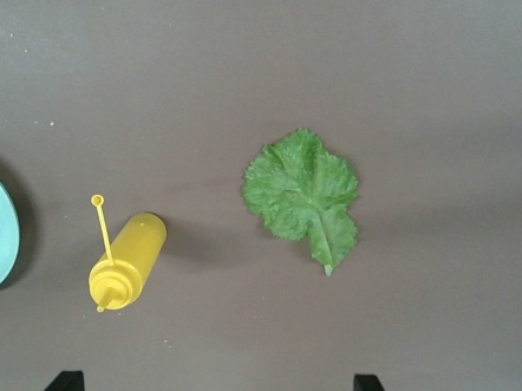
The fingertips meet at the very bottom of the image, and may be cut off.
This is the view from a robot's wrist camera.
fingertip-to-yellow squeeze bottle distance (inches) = 10
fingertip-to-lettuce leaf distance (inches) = 14
